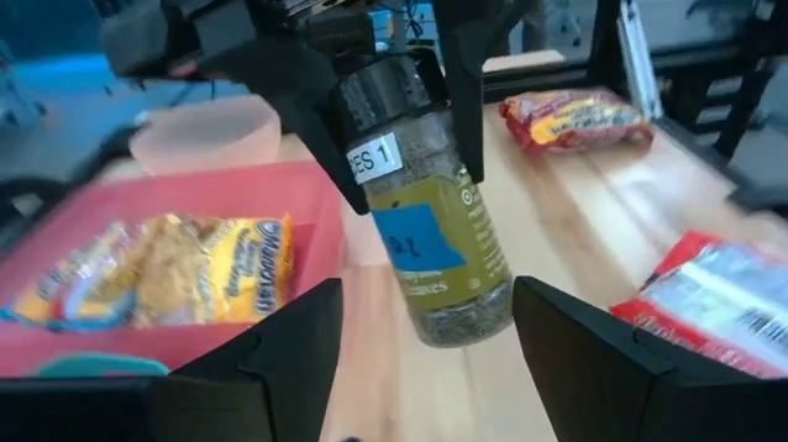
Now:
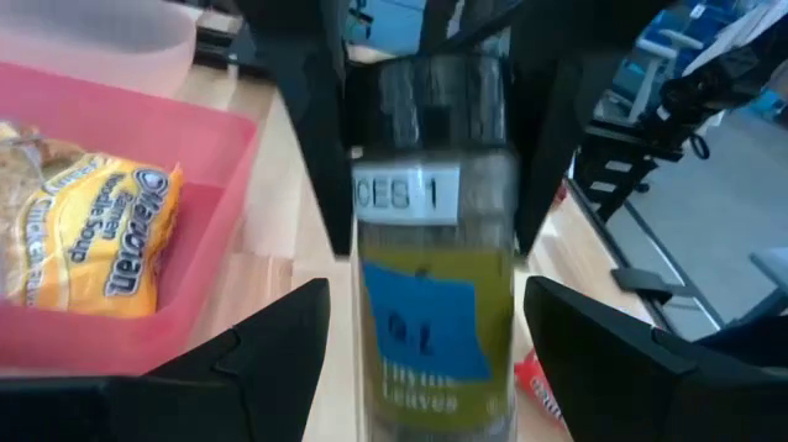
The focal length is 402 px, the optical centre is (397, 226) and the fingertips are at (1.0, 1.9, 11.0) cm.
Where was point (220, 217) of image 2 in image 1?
[317, 244]
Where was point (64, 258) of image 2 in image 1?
[224, 295]
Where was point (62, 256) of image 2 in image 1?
[223, 293]
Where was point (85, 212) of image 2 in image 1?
[230, 261]
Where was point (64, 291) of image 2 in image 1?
[230, 317]
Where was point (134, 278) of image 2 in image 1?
[271, 300]
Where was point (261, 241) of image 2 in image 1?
[361, 255]
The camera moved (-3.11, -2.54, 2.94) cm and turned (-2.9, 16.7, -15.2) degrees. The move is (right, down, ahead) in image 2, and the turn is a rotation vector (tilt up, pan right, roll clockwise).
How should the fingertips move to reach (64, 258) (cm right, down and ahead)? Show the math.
Same point in image 1: (224, 295)
Lens distortion: small
Without the rotation = (224, 295) rotated by (2.9, -16.7, 15.2) degrees = (50, 212)
Parallax in y = 212 - 258 = -46 px
Pixels from centre = 212 - 226 = -14 px
Depth = (focal length · move down - pixels from centre · move ahead) / parallax = (402 · (-2.54) - (-14) · 2.94) / (-46) = (-1021.08 - (-41.16)) / (-46) = -979.92 / (-46) = 21.3 cm
Right of the camera ≈ -17.9 cm
Down from the camera ≈ 1.7 cm
Offset = (right, down, depth) - fingertips = (-17.9, 1.7, 21.3) - (1.0, 1.9, 11.0) = (-18.9, -0.2, 10.3) cm
Between the fingers? no
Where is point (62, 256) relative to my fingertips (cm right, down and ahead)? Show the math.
Same point in image 1: (223, 293)
Lens distortion: small
Without the rotation = (223, 293) rotated by (2.9, -16.7, 15.2) degrees = (49, 209)
Parallax in y = 209 - 256 = -47 px
Pixels from centre = 209 - 226 = -17 px
Depth = (focal length · move down - pixels from centre · move ahead) / parallax = (402 · (-2.54) - (-17) · 2.94) / (-47) = (-1021.08 - (-49.98)) / (-47) = -971.1 / (-47) = 20.7 cm
Right of the camera ≈ -17.6 cm
Down from the camera ≈ 1.6 cm
Offset = (right, down, depth) - fingertips = (-17.6, 1.6, 20.7) - (1.0, 1.9, 11.0) = (-18.6, -0.3, 9.7) cm
Between the fingers? no
